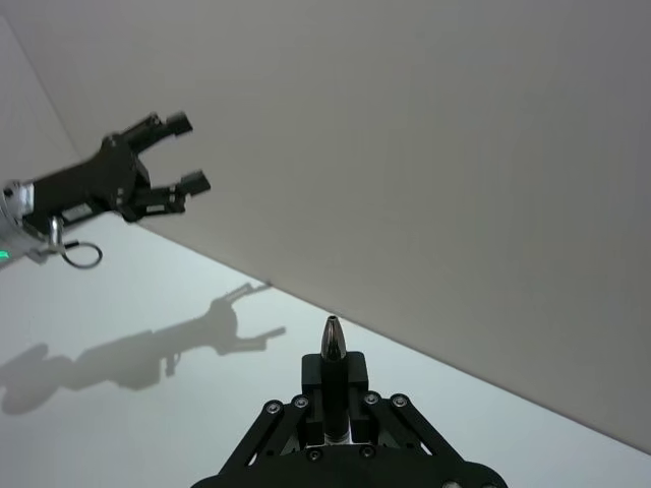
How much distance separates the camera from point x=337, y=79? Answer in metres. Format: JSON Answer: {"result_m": 0.334}
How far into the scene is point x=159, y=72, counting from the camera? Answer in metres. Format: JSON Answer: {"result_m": 0.470}
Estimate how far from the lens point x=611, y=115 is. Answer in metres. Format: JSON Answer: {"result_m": 0.231}
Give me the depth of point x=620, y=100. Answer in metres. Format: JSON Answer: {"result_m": 0.225}
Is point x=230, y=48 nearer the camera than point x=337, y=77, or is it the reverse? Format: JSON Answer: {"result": "point x=337, y=77"}
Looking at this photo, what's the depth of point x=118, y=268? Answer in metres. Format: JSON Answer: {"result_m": 0.680}
